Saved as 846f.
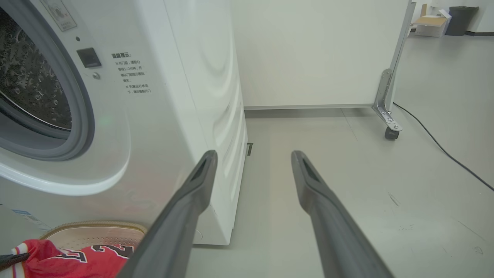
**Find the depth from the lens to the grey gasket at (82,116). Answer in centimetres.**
About 24.5 cm

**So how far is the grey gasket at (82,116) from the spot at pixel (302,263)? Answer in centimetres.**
About 46.7 cm

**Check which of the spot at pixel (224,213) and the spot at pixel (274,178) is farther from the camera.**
The spot at pixel (274,178)

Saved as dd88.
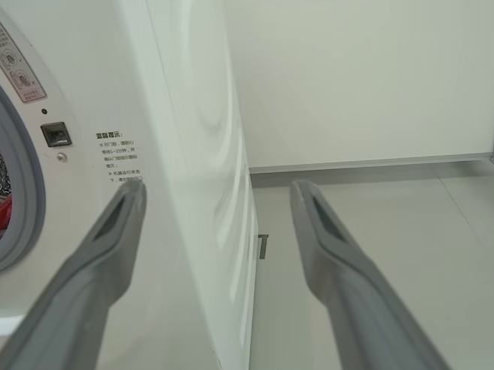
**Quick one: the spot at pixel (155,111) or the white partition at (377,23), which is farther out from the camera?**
The white partition at (377,23)

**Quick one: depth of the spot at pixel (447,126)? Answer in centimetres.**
About 83.2 cm

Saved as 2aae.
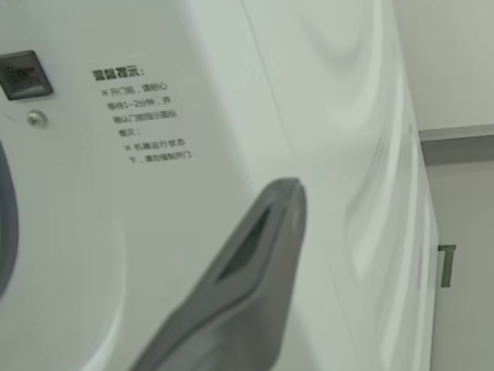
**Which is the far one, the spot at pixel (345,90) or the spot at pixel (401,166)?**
The spot at pixel (401,166)

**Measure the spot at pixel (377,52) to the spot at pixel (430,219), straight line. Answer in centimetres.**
About 28.4 cm

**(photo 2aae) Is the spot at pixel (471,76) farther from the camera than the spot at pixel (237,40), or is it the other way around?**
The spot at pixel (471,76)

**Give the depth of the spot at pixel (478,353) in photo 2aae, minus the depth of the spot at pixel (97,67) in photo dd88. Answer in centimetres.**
37.4 cm

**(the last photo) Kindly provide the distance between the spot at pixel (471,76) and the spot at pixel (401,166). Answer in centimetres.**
About 30.9 cm

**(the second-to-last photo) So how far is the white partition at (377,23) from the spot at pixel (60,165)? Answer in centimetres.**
About 66.5 cm

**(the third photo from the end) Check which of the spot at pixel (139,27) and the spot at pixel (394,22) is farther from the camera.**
The spot at pixel (394,22)

